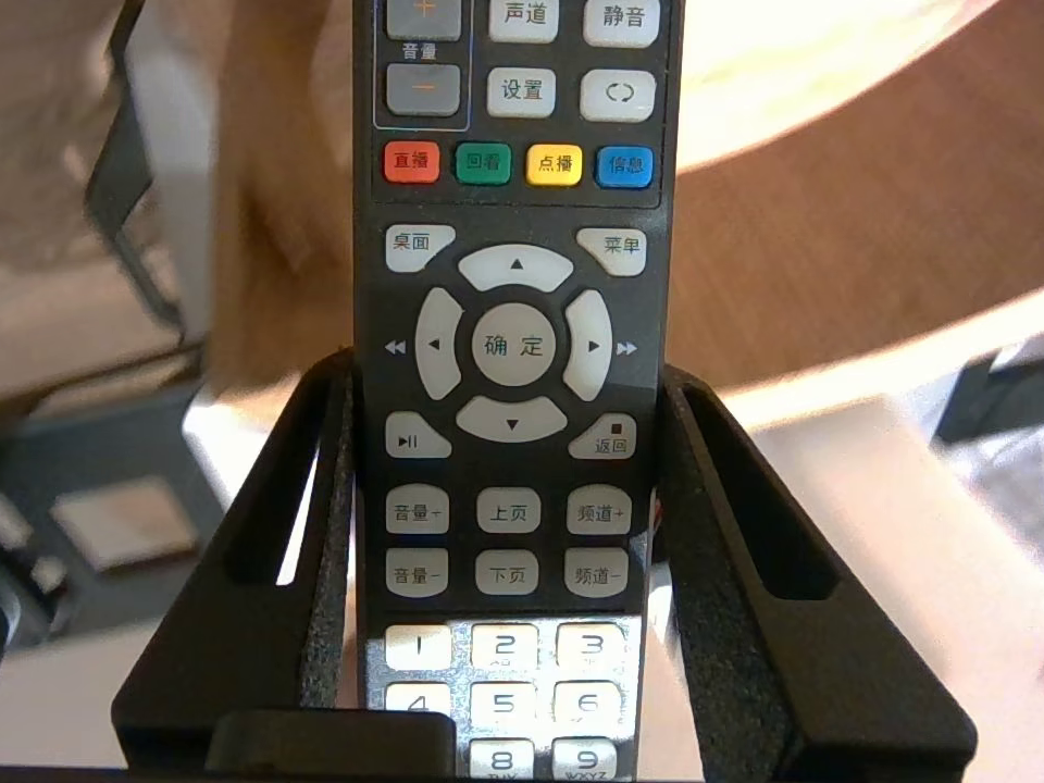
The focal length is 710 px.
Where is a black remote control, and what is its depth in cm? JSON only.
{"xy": [512, 348], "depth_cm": 10.1}
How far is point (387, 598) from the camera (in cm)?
10.4
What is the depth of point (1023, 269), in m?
0.204
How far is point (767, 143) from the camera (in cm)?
25.7
